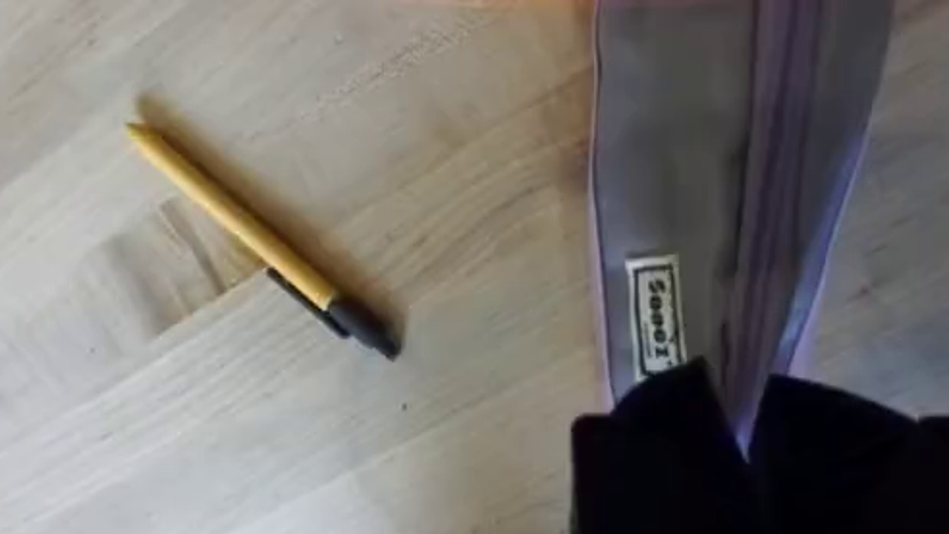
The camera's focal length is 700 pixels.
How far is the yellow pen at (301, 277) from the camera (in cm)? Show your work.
Real size ≈ 14.7 cm
Opposite edges: (128, 131), (396, 357)
Size in pixels = √((396 − 128)² + (357 − 131)²) = 351 px
Distance = focal length × real size / size in pixels = 700 × 14.7 / 351 = 29.3 cm
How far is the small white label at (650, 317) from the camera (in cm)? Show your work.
Real size ≈ 1.4 cm
Opposite edges: (631, 319), (681, 314)
Size in pixels = √((681 − 631)² + (319 − 314)²) = 50 px
Distance = focal length × real size / size in pixels = 700 × 1.4 / 50 = 19.6 cm
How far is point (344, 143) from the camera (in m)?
0.284
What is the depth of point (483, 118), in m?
0.273
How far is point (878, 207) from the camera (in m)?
0.252
